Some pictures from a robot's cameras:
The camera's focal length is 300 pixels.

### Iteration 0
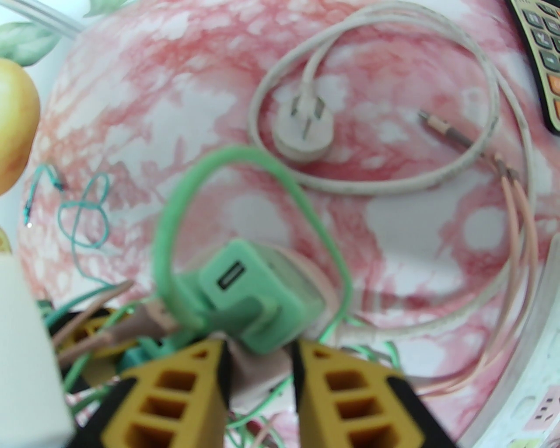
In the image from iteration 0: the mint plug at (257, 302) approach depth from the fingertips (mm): 13

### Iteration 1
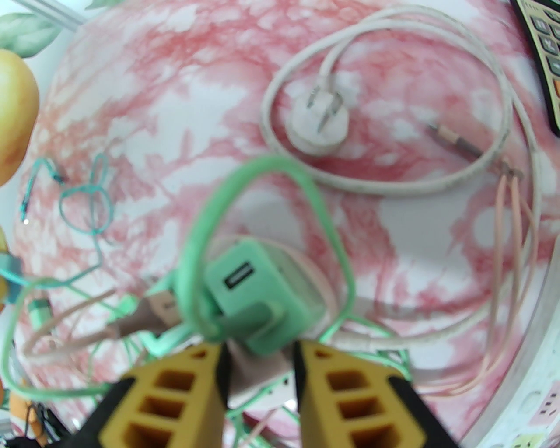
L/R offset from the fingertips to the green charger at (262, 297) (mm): left: 2

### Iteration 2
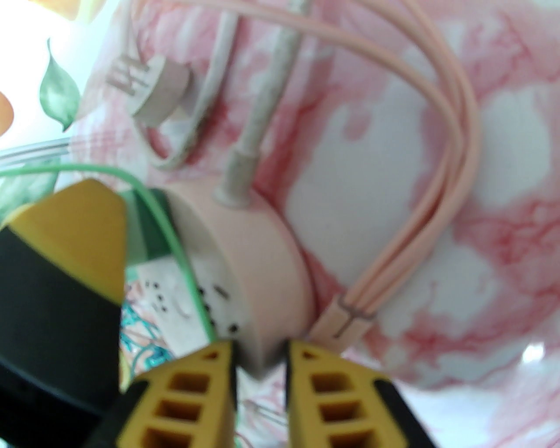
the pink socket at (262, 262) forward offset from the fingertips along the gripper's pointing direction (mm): 15
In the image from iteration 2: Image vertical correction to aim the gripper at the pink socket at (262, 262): up
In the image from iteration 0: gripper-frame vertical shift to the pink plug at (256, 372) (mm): down: 14
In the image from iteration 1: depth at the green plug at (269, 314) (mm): 90
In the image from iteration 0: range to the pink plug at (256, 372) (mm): 98
